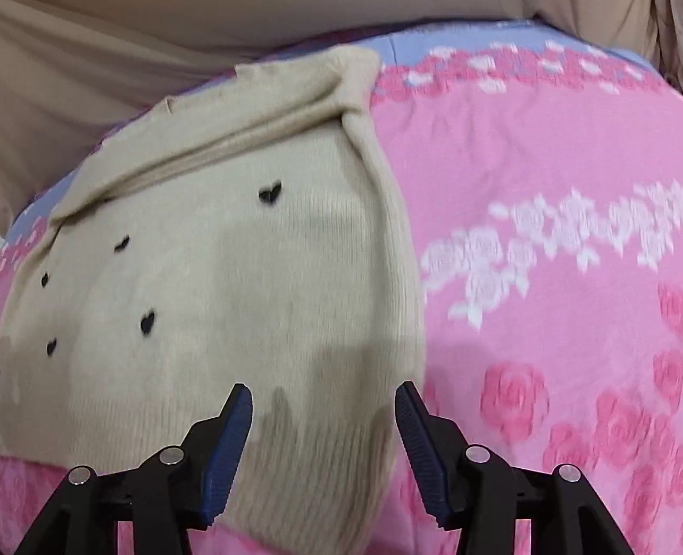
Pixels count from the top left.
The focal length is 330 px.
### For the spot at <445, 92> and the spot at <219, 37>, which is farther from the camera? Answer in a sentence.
The spot at <219, 37> is further away.

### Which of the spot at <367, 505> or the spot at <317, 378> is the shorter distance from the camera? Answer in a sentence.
The spot at <367, 505> is closest.

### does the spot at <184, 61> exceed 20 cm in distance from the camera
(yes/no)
yes

